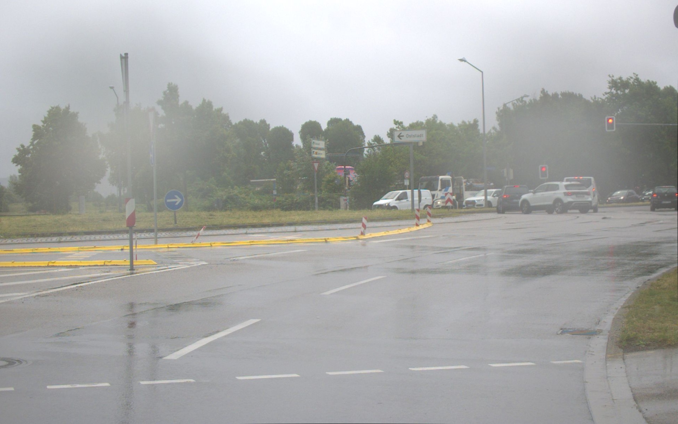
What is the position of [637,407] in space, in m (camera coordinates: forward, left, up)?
(8.50, -2.11, -1.39)

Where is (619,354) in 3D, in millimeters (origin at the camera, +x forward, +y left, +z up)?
(10721, -2503, -1296)

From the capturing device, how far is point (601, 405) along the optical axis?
855 centimetres

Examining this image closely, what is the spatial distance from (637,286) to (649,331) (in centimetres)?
578

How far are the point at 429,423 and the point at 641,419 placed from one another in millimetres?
1460

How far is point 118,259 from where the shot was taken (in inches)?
863

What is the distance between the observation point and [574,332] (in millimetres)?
12651

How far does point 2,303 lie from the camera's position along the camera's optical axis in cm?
1523

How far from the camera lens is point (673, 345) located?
35.8 ft

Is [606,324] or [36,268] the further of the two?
[36,268]

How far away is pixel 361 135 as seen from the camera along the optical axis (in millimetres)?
45684

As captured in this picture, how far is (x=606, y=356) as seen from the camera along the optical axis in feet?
35.4

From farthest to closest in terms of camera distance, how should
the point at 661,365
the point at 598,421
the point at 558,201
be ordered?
the point at 558,201 > the point at 661,365 > the point at 598,421

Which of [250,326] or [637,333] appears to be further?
[250,326]

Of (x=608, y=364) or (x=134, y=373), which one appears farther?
(x=134, y=373)

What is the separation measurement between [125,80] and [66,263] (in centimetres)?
358

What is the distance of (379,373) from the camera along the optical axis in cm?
962

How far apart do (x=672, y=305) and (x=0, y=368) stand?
738 centimetres

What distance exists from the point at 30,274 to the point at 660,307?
11.2 m

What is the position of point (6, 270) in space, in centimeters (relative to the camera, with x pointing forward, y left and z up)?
(2088, 570, -108)

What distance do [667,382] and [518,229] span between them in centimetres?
2449

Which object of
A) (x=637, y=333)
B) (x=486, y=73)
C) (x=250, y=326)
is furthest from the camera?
(x=486, y=73)

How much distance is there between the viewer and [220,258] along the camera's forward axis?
23.3 metres
